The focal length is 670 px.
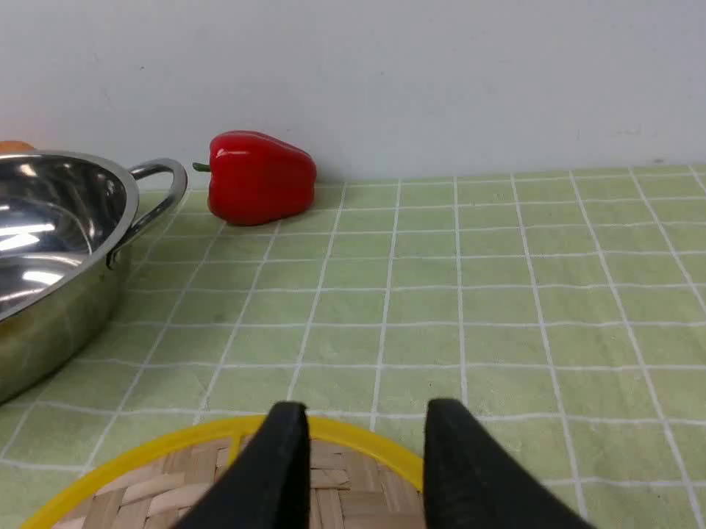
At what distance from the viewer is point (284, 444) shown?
9.7 centimetres

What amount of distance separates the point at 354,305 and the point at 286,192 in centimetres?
13.8

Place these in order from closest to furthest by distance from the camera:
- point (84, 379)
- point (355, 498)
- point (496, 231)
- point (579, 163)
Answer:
point (355, 498), point (84, 379), point (496, 231), point (579, 163)

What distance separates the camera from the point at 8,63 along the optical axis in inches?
22.03

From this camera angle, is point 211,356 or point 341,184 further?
point 341,184

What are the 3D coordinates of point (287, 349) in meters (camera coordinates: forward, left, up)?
(0.400, 0.040, -0.051)

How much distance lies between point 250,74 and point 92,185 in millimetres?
156

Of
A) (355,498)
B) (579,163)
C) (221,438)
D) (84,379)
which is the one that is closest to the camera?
(355,498)

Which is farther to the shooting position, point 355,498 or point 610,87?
point 610,87

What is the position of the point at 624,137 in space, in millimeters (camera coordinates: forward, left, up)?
(554, -221, 104)

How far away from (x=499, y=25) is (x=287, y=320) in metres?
0.278

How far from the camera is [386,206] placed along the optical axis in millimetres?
545

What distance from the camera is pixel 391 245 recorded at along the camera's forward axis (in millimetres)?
494

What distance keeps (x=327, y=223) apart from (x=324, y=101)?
10.6 centimetres

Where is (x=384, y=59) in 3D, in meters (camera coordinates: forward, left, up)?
(0.532, -0.025, 0.162)

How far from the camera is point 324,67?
0.540 meters

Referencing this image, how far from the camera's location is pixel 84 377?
392mm

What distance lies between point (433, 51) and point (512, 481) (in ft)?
1.582

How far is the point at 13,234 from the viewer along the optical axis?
0.521 meters

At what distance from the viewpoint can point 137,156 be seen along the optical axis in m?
0.601

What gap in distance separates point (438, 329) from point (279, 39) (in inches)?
10.79

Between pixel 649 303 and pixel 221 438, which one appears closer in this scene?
pixel 221 438

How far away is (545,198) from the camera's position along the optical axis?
1.743 feet
